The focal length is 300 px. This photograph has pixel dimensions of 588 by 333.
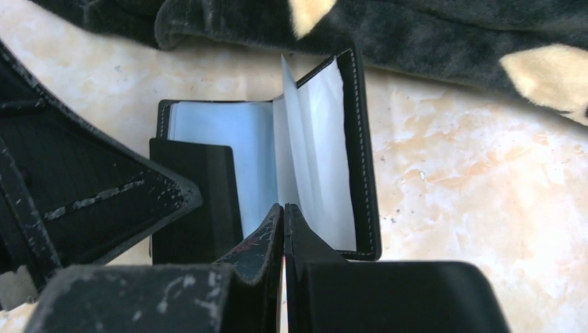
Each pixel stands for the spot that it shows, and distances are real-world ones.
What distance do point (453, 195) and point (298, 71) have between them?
0.464ft

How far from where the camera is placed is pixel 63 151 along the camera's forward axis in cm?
11.3

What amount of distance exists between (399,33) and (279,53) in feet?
0.281

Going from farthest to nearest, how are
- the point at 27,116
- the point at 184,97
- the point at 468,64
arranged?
the point at 184,97
the point at 468,64
the point at 27,116

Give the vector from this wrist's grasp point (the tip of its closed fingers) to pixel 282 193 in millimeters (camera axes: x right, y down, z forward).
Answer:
(-3, -5, 37)

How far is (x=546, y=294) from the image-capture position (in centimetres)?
20.0

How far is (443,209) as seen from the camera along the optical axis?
0.678ft

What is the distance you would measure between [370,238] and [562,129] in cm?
19.8

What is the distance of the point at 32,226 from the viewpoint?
3.60 inches

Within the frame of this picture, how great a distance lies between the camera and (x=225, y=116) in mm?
199

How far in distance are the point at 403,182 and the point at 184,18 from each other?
0.554 ft

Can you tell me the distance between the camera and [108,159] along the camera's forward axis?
12.7 cm

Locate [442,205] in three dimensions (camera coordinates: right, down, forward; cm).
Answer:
(10.3, 2.6, 20.7)

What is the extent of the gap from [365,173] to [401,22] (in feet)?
0.309

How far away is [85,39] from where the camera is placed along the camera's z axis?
0.210 meters

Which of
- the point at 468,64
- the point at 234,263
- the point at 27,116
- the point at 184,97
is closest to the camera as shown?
the point at 234,263

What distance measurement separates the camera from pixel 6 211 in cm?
8.7

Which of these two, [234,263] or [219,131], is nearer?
[234,263]

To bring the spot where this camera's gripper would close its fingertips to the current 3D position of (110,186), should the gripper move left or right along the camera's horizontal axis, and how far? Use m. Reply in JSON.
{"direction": "left", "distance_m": 0.074}

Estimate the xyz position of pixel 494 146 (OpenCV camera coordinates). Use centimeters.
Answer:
(14.9, -1.7, 22.1)

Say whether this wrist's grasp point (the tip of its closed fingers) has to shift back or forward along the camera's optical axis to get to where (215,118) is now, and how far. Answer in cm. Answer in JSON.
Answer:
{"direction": "forward", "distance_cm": 4.9}

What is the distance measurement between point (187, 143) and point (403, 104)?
15.5cm

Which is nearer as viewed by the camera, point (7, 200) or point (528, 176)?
point (7, 200)

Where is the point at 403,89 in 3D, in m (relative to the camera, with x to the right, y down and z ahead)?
(0.082, -0.059, 0.224)

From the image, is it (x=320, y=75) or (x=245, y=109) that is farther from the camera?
(x=245, y=109)

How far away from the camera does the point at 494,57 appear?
0.595 feet

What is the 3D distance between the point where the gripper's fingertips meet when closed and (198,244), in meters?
0.058
